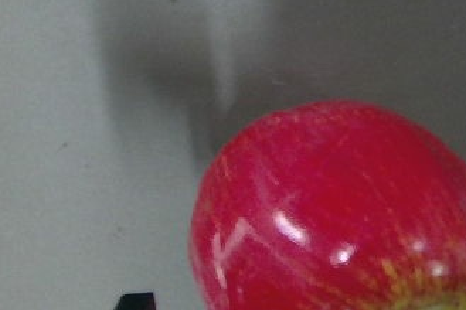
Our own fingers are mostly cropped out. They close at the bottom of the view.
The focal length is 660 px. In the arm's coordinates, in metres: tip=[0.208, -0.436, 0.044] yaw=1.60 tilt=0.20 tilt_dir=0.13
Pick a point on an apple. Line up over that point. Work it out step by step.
Apple: at (349, 242)
Where the gripper would land: (360, 300)
Offset right in the image ~ -0.004 m
Offset up in the image ~ 0.024 m
Image right, in the arm's axes = (cos(yaw), sin(yaw)) = (cos(1.60), sin(1.60)) = (-0.029, 1.000)
Image up, in the arm's axes = (-sin(yaw), cos(yaw)) = (-1.000, -0.029)
Move = offset right * image right + offset up * image up = -0.004 * (-0.029, 1.000) + 0.024 * (-1.000, -0.029) = (-0.024, -0.005) m
New position = tip + move = (0.208, -0.436) + (-0.024, -0.005) = (0.184, -0.441) m
Length of the move = sqrt((-0.024)**2 + (-0.005)**2) = 0.025 m
Lined up before the move (within 0.02 m)? 0.025 >= 0.02, so no
